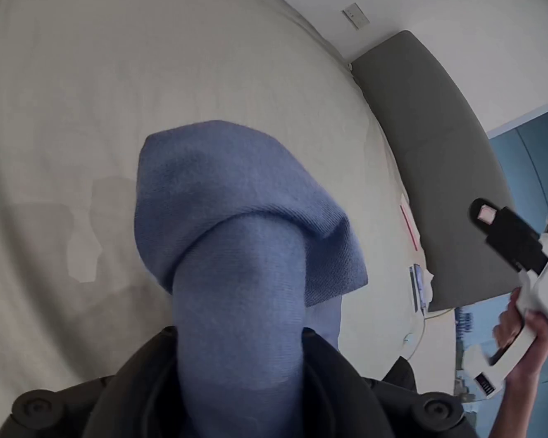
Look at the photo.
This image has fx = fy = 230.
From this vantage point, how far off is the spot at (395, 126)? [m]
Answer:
1.085 meters
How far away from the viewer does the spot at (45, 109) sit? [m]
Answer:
0.099 meters
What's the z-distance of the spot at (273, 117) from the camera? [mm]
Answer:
313 millimeters
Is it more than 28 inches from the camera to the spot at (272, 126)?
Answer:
nope
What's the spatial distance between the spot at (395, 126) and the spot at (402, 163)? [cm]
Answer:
21.4 centimeters
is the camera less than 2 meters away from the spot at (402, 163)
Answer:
yep
